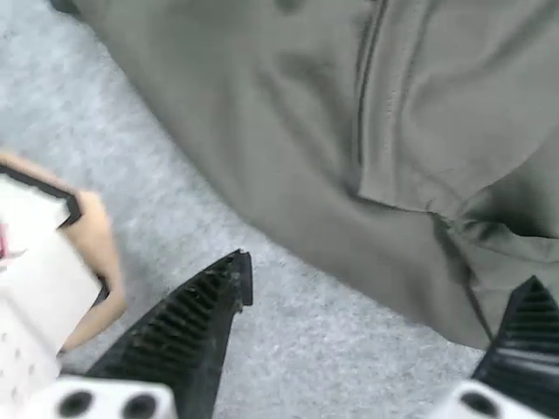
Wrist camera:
[request] Camera-wise, point (246, 92) or point (168, 332), which is closer?
[reply] point (168, 332)
[request] In this picture, how far from the camera is point (314, 35)? I need it in millimetres. Number only.
[reply] 169
[request] I want to know how far point (445, 190) is from the camera. I need it in millimetres. Number only.
[reply] 199
[request] What depth does the camera see point (458, 22) at? I need it in millimetres. Number only.
[reply] 163
[request] What depth does the camera see point (293, 96) at? I need it in millimetres. Number only.
[reply] 181
